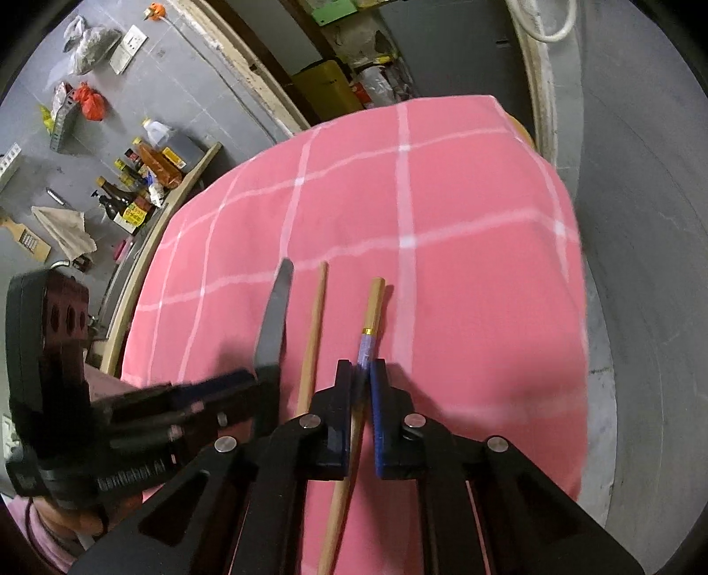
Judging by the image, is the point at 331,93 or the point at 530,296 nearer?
the point at 530,296

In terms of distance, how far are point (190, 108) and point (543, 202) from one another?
2.951 ft

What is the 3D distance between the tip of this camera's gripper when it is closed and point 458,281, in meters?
0.068

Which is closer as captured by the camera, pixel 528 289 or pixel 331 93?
pixel 528 289

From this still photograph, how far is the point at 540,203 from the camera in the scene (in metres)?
0.127

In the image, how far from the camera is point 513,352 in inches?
4.14

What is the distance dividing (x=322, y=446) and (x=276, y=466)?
1.6cm

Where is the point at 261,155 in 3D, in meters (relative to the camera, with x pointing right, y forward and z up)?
(-0.125, 0.311, 0.190)

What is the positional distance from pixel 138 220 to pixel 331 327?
945 mm

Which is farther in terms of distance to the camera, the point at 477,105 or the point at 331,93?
the point at 331,93

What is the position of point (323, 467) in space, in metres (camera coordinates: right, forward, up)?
(-0.009, 0.064, -0.046)

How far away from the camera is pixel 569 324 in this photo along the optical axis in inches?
3.87

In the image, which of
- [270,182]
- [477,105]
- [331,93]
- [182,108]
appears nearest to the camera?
[477,105]

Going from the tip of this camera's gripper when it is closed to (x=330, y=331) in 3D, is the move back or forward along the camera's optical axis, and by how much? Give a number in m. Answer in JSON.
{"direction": "forward", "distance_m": 0.026}

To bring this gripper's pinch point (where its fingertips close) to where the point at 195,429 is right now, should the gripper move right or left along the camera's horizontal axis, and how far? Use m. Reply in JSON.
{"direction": "left", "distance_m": 0.072}

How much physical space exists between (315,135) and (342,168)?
0.095m

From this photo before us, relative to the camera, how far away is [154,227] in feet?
1.863

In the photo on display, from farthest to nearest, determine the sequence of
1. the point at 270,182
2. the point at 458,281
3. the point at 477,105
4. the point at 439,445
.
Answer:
the point at 270,182 → the point at 477,105 → the point at 458,281 → the point at 439,445

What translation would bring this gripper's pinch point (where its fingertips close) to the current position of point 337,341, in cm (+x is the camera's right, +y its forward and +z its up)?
(-1.1, 2.1, 1.2)

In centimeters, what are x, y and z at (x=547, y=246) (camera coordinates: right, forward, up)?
(10.1, 11.6, 2.8)

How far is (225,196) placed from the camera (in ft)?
0.940

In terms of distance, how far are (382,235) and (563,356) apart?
0.413ft

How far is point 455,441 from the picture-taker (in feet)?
0.241

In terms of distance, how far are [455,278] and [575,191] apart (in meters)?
0.965

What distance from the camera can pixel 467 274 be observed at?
13.2cm

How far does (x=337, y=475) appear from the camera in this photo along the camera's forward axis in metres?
0.065

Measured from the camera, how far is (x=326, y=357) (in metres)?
0.149
